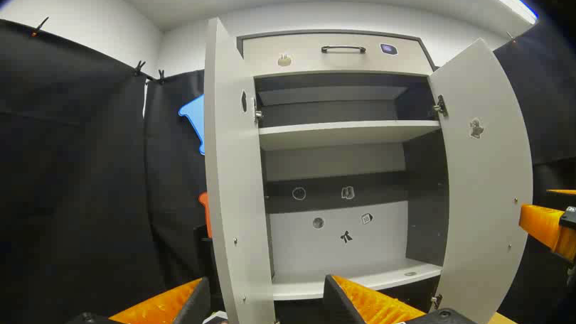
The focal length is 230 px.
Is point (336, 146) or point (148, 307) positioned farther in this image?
point (336, 146)

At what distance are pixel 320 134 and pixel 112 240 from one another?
34.45 inches

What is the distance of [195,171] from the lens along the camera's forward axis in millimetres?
899

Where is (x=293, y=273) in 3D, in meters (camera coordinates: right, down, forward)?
(0.022, 0.391, 0.630)

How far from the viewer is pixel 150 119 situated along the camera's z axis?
3.012ft

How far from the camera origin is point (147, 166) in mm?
882

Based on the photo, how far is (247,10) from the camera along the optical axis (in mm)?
1486

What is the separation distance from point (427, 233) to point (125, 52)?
204.5cm

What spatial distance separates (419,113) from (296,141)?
1.276 feet

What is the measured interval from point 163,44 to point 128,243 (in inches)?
68.18

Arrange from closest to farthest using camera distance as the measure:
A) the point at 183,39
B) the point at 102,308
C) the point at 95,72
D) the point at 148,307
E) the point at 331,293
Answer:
the point at 148,307, the point at 331,293, the point at 102,308, the point at 95,72, the point at 183,39

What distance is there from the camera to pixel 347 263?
644mm

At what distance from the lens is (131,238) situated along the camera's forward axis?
74.0 cm

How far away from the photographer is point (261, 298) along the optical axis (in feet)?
1.13

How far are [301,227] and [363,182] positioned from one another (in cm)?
25.1

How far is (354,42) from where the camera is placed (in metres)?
0.55

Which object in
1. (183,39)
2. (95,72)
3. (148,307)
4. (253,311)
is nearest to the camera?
(148,307)

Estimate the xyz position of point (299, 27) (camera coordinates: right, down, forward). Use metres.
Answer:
(0.107, -1.146, 1.421)

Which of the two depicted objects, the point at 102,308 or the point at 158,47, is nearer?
the point at 102,308

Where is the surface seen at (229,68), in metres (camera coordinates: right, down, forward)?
(-0.090, -0.171, 0.327)

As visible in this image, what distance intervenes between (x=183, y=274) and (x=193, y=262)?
9.8cm

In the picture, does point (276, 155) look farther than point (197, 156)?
No

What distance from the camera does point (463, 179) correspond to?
412 millimetres
